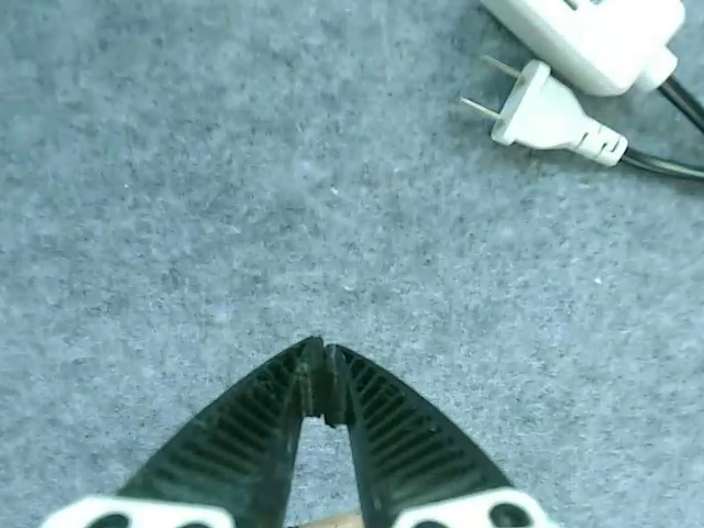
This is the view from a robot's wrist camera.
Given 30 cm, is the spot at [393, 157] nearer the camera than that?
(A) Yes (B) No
A
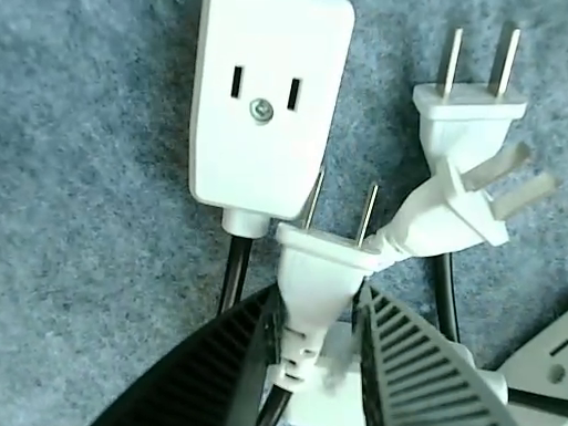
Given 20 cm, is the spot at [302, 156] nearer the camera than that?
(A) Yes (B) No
A
